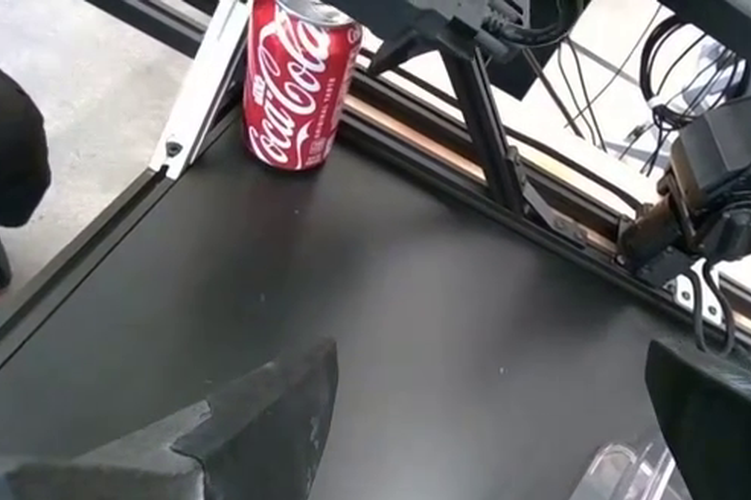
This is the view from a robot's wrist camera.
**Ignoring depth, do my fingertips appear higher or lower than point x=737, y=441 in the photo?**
higher

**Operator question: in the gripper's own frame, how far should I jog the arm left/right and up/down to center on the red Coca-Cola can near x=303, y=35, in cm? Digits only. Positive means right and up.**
(-8.9, 8.6)

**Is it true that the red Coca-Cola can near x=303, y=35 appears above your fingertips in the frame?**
yes

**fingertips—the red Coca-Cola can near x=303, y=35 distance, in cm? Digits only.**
24.5

